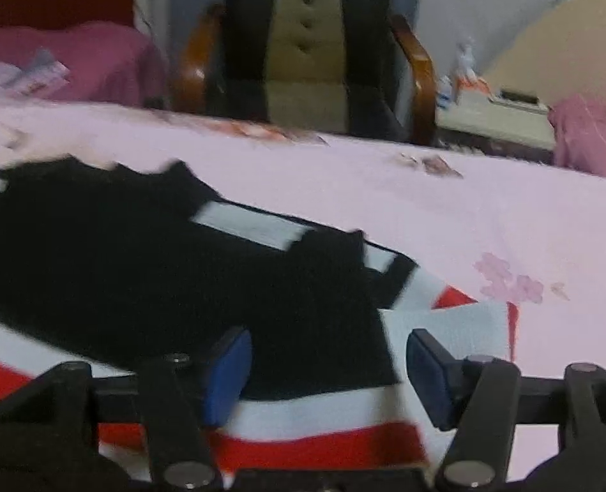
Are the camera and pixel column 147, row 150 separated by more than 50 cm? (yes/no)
No.
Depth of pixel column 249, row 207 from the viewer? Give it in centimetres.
28.0 cm.
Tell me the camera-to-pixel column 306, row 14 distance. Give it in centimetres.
113.2 cm.
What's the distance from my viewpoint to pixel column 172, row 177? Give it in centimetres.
29.3 cm.
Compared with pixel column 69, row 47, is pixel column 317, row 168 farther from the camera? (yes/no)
No.
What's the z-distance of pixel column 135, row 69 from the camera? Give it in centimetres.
136.4 cm.
